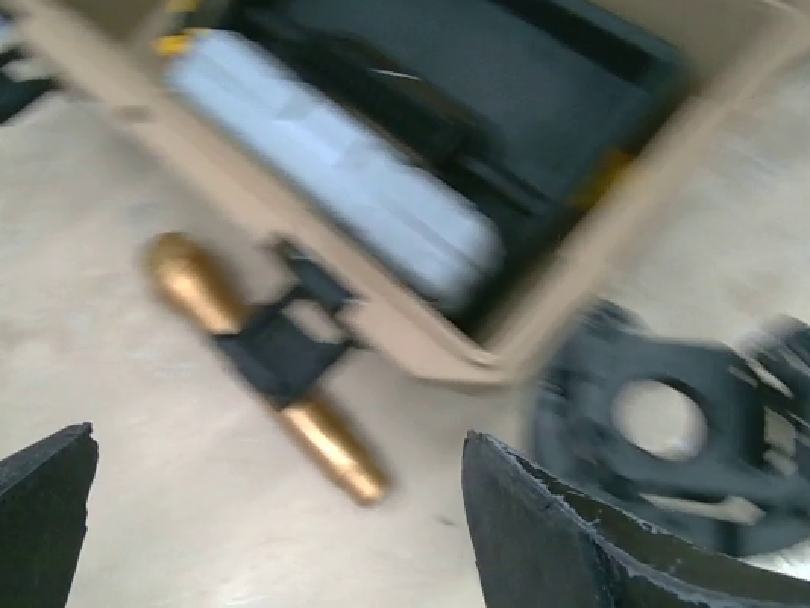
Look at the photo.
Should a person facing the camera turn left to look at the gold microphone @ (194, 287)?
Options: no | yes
no
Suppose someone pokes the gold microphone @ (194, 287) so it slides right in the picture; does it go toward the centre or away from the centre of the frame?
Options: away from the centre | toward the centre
toward the centre
